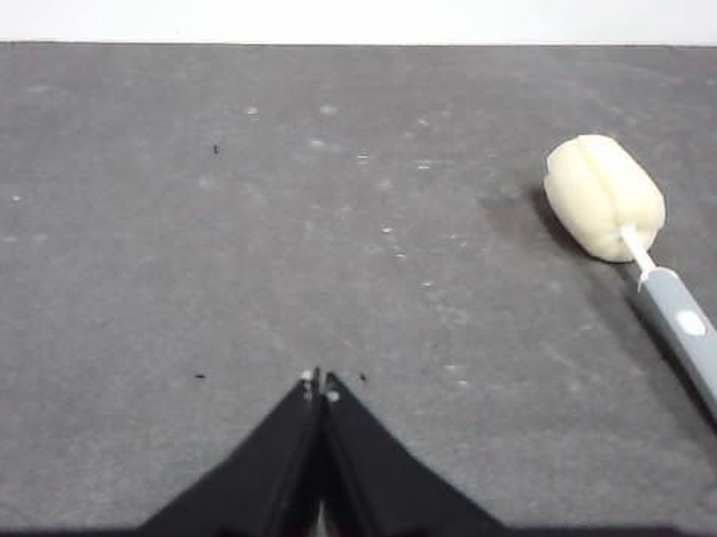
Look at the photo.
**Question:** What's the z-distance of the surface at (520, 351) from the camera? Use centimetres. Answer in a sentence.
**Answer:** Looking through the camera, the surface at (520, 351) is about 33.3 centimetres away.

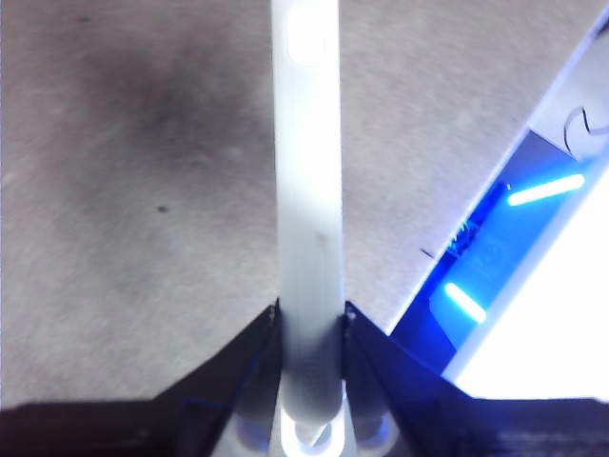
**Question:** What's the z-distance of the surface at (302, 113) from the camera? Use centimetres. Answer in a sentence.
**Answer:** Looking through the camera, the surface at (302, 113) is about 10.8 centimetres away.

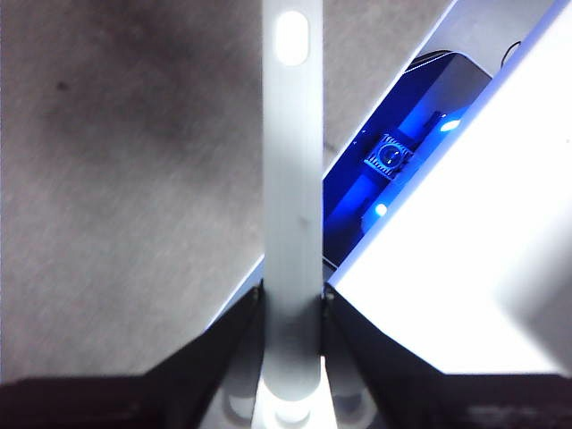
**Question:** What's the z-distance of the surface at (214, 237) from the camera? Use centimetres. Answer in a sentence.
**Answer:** Looking through the camera, the surface at (214, 237) is about 25.3 centimetres away.

